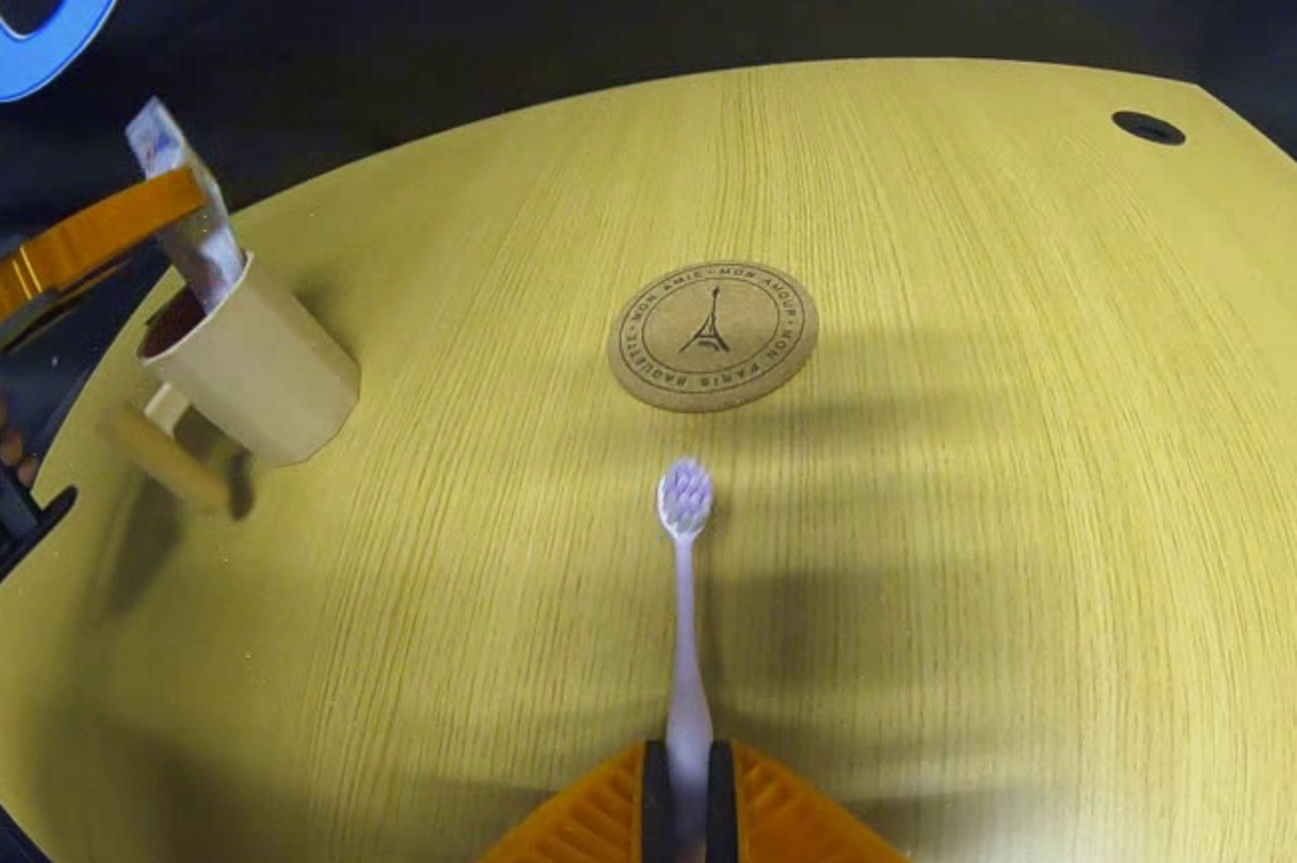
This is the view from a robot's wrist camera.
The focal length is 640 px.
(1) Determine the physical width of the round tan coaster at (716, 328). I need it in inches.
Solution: 3.7 in.
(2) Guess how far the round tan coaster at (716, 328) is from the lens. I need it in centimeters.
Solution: 27.6 cm.
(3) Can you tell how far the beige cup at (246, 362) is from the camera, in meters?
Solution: 0.250 m.
